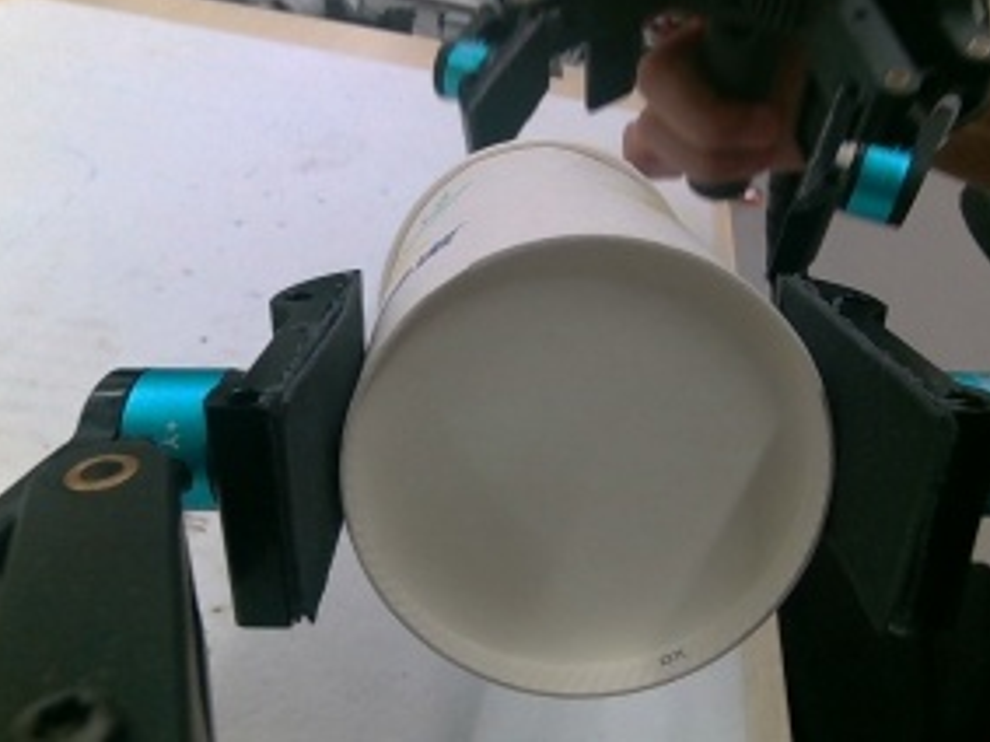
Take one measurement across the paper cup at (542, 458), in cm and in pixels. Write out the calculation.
Real size ~ 5.4 cm
Edges: (392, 609), (729, 273)
Size in the image = sqrt((729 - 392)**2 + (609 - 273)**2) = 476 px
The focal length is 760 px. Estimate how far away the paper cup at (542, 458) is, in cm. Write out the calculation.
Distance from the camera = focal length * real size / size in the image = 760 * 5.4 / 476 = 8.6 cm
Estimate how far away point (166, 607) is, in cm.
5.4
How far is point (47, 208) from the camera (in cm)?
34.0
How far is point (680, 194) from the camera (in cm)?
42.9
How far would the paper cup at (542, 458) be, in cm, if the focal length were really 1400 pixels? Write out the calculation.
Distance from the camera = focal length * real size / size in the image = 1400 * 5.4 / 476 = 15.9 cm
